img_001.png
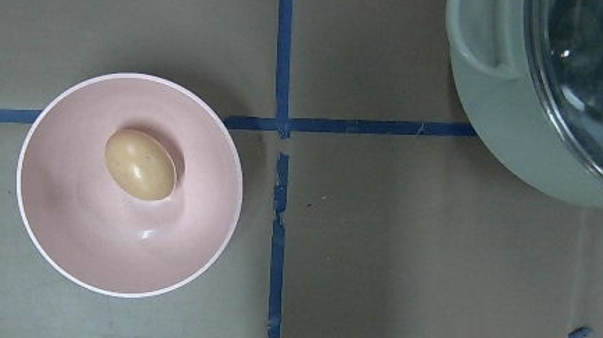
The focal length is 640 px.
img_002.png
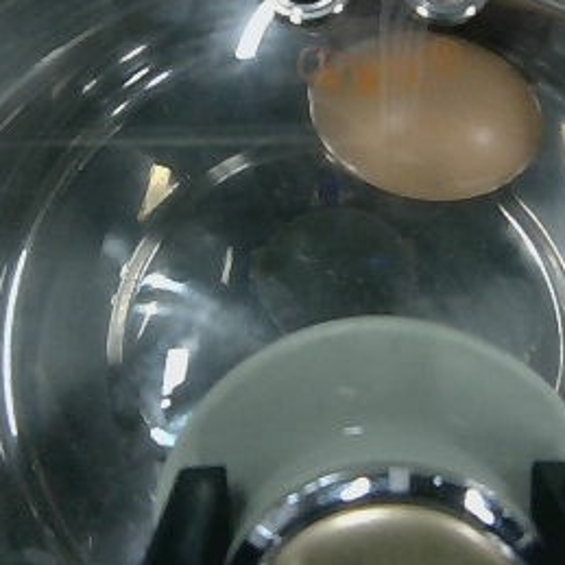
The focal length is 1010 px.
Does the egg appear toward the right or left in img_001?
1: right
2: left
2

